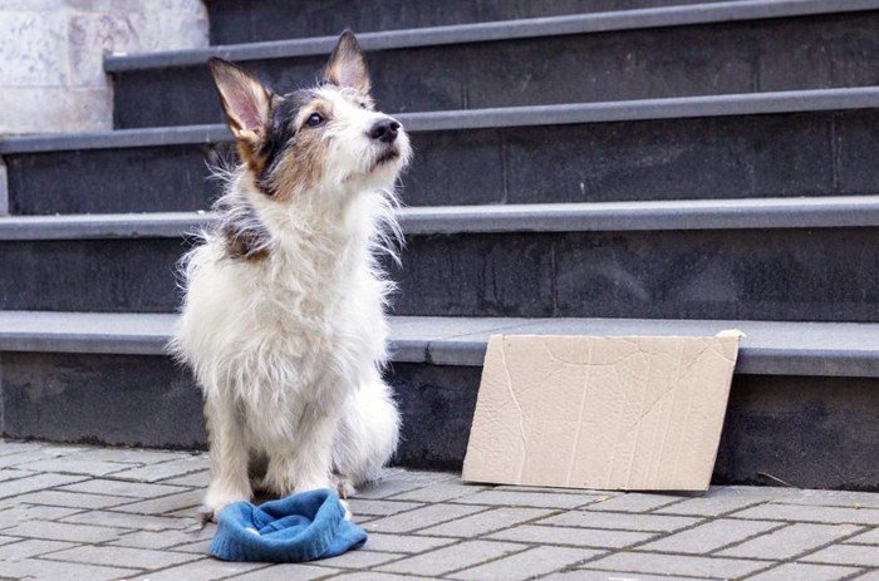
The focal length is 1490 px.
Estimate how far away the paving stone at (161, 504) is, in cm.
443.4
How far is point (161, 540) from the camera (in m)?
4.023
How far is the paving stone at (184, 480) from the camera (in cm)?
475.4
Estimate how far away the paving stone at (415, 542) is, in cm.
383.0
